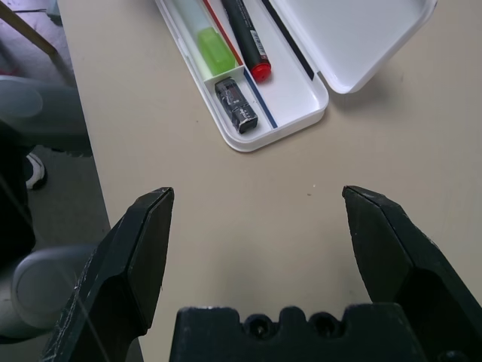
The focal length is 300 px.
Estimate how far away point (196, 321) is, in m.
0.06
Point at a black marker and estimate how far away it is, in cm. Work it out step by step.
Location: (250, 44)
Opposite edges: (238, 42), (257, 34)
Size in the image = √((257 − 238)² + (42 − 34)²) = 21 px
Actual size ≈ 1.6 cm
Depth = focal length × actual size ÷ size in the image = 300 × 1.6 ÷ 21 = 22.9 cm
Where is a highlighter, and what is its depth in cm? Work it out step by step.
Location: (218, 56)
Opposite edges: (194, 39), (214, 29)
Size in the image = √((214 − 194)² + (39 − 29)²) = 22 px
Actual size ≈ 1.8 cm
Depth = focal length × actual size ÷ size in the image = 300 × 1.8 ÷ 22 = 24.5 cm
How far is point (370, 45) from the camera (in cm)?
19.5
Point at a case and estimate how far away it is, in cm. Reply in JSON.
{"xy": [340, 39], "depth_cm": 21.5}
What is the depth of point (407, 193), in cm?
21.9
